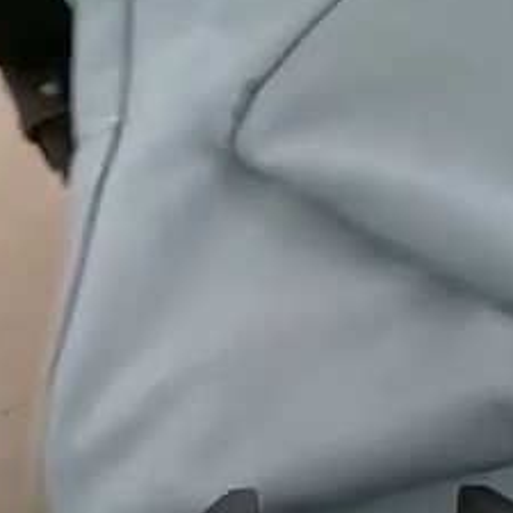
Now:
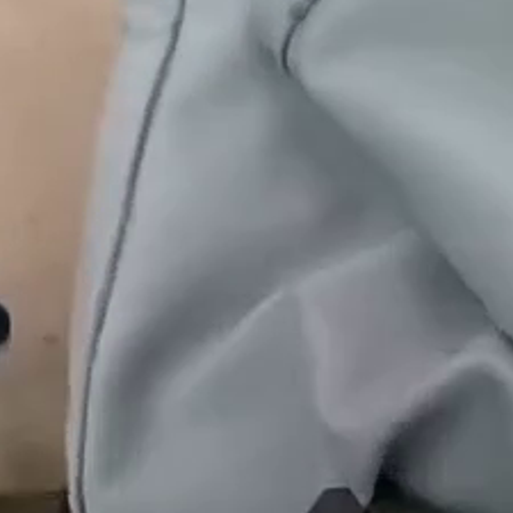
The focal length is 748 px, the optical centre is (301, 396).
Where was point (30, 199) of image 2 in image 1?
[3, 390]
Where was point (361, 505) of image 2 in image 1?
on the gripper
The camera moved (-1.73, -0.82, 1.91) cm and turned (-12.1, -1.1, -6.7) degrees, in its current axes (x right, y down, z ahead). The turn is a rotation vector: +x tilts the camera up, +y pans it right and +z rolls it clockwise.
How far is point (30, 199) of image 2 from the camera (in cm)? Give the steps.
Match in image 1: (3, 390)
Lens distortion: small
Without the rotation = (3, 390) rotated by (12.1, 1.1, 6.7) degrees = (23, 195)
Parallax in x = 23 - 30 = -7 px, too small to triangulate
Depth ≈ 103.0 cm
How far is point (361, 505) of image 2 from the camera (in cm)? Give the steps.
Match in image 1: it moves with the camera, so can't triangulate
Depth ≈ 9.6 cm
